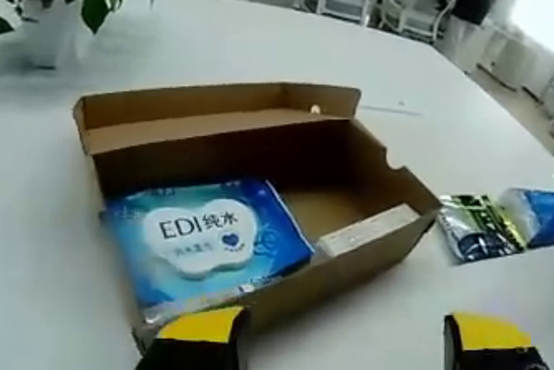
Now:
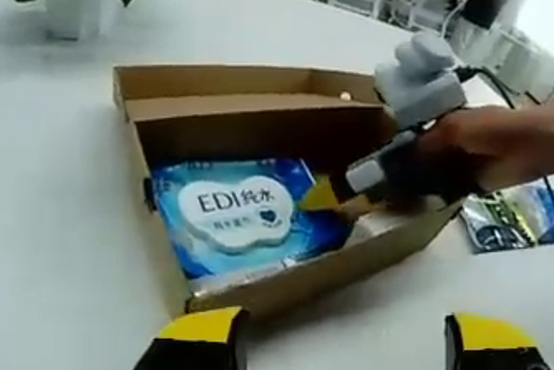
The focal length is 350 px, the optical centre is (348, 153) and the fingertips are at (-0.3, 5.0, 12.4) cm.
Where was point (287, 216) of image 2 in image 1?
[250, 239]
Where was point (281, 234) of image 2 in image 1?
[243, 258]
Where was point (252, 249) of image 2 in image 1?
[213, 274]
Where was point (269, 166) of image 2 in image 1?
[234, 188]
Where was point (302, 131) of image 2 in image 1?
[268, 150]
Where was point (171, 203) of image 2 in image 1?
[133, 231]
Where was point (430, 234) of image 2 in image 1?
[405, 248]
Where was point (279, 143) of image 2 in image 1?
[244, 164]
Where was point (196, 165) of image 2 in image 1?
[159, 191]
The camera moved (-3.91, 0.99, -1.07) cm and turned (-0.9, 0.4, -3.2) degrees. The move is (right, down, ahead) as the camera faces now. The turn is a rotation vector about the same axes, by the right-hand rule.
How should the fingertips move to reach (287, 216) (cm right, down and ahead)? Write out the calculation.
In image 1: (250, 239)
Lens distortion: too large to triangulate
Estimated depth ≈ 31.1 cm
Right of the camera = (x − centre x) × depth ÷ focal length = (287 − 348) × 31.1 ÷ 350 = -5.4 cm
Down from the camera = (y − centre y) × depth ÷ focal length = (216 − 153) × 31.1 ÷ 350 = 5.6 cm
Offset = (right, down, depth) − fingertips = (-5.4, 5.6, 31.1) − (-0.3, 5.0, 12.4) = (-5.1, 0.6, 18.7) cm
Between the fingers? no
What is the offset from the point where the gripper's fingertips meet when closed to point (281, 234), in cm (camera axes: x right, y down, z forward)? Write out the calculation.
In image 1: (243, 258)
Lens distortion: too large to triangulate
Estimated depth ≈ 29.0 cm
Right of the camera ≈ -5.7 cm
Down from the camera ≈ 6.9 cm
Offset = (right, down, depth) − fingertips = (-5.7, 6.9, 29.0) − (-0.3, 5.0, 12.4) = (-5.4, 1.9, 16.6) cm
Between the fingers? no
